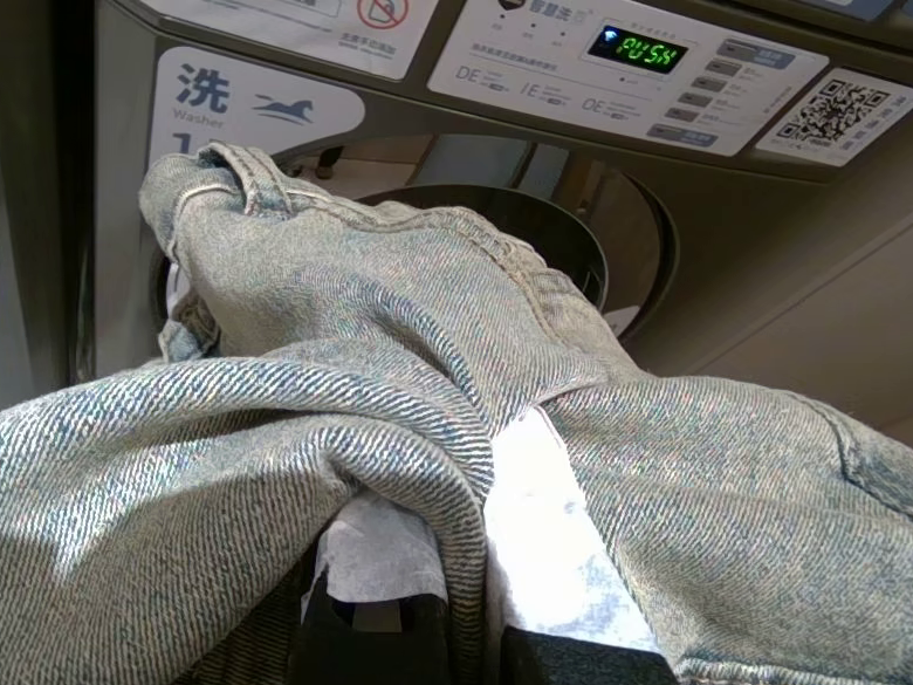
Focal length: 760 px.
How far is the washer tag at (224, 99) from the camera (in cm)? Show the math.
Actual span ~ 14.5 cm
Edge pixels: (152, 106), (347, 89)
Apparent span = sqrt((347 - 152)**2 + (106 - 89)**2) = 196 px
Distance from the camera = focal length * actual span / apparent span = 760 * 14.5 / 196 = 56.2 cm
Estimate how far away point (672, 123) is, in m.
0.60
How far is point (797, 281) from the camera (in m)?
0.86
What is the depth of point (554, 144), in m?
0.61
